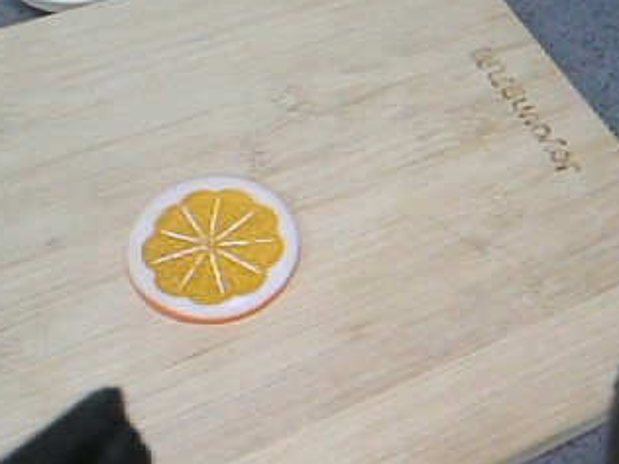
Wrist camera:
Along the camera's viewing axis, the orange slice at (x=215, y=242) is 324 millimetres out.
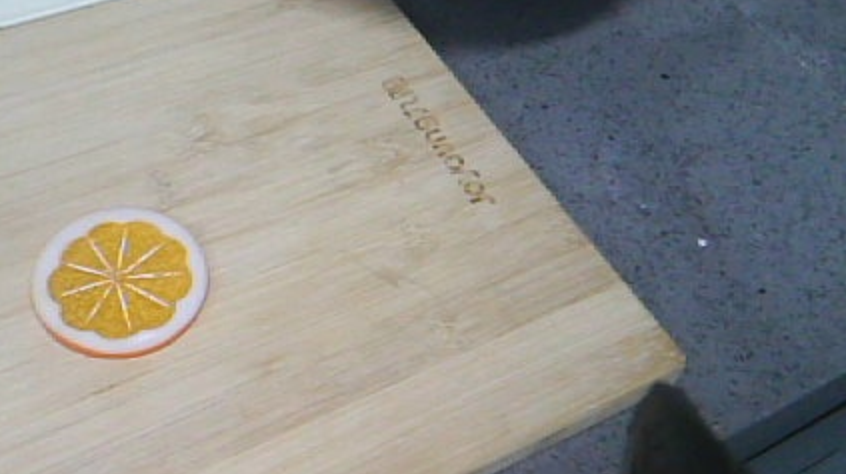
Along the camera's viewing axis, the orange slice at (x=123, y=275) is 324 millimetres out.
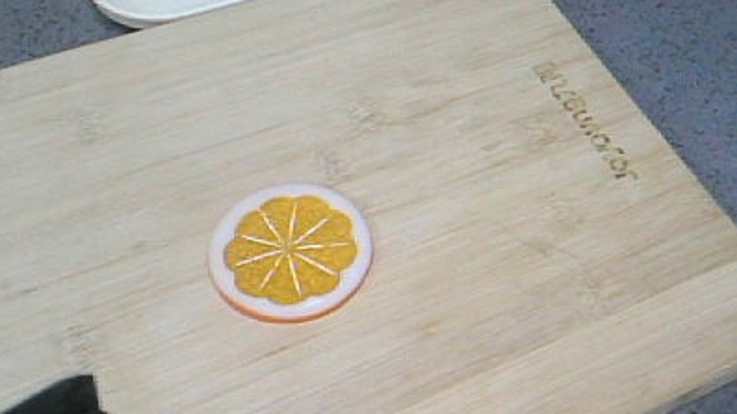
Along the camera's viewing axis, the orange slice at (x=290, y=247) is 324 millimetres out.
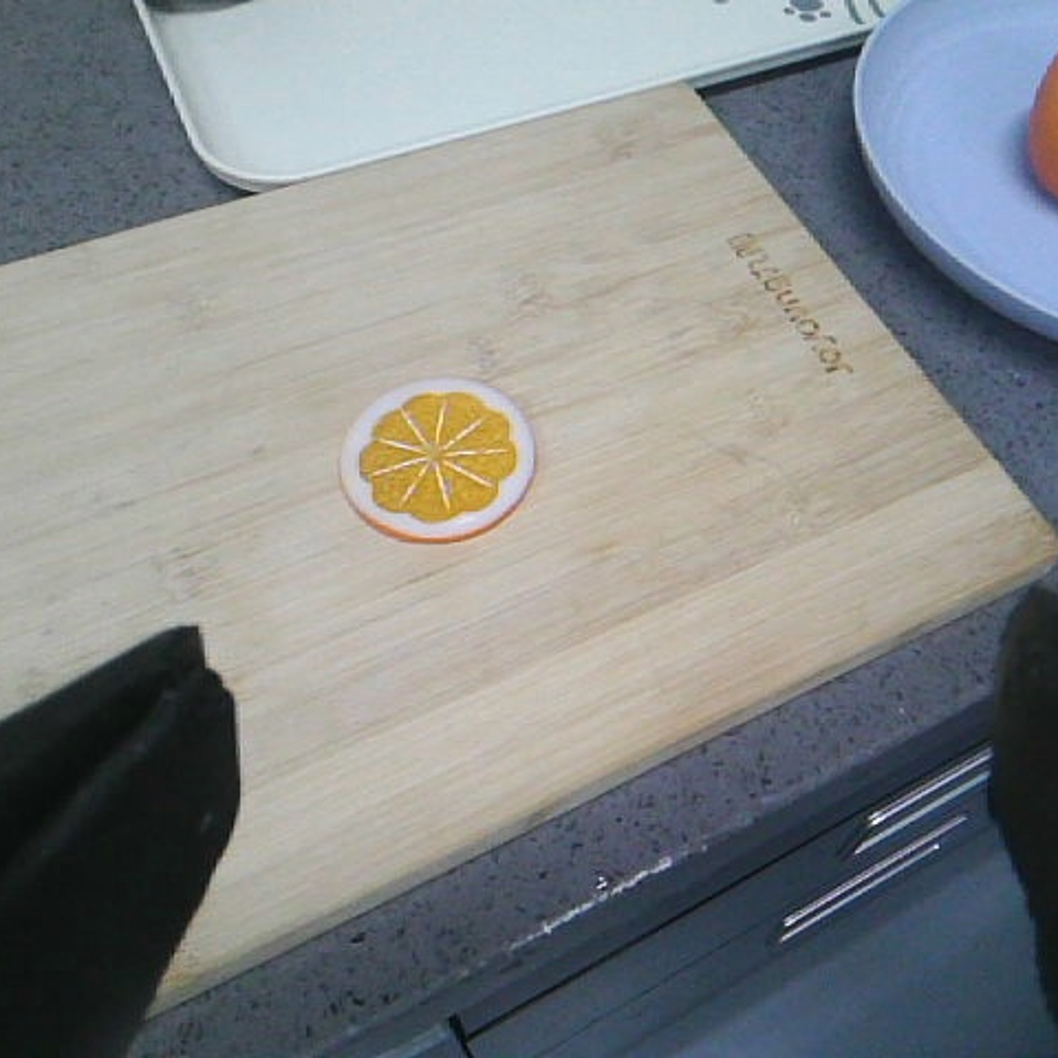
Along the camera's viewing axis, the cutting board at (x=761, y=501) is 325 millimetres out.
